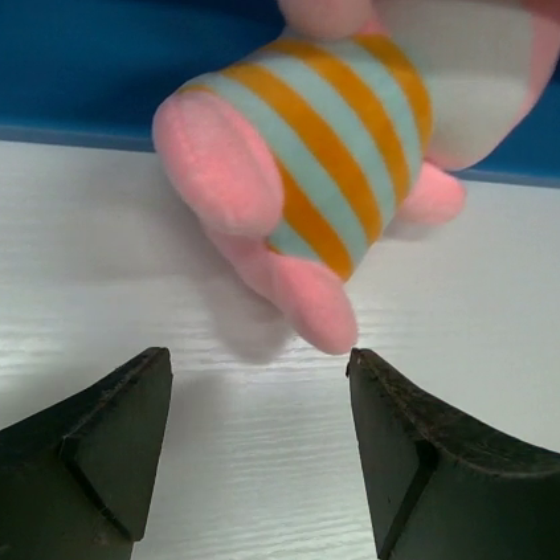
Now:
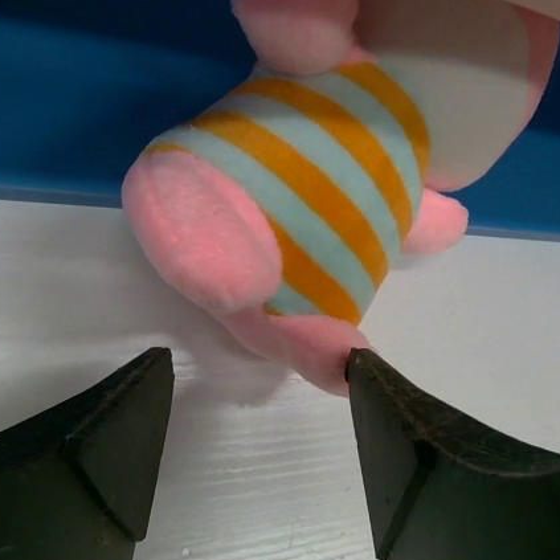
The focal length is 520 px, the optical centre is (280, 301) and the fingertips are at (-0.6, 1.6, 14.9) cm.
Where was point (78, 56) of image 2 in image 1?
[133, 21]
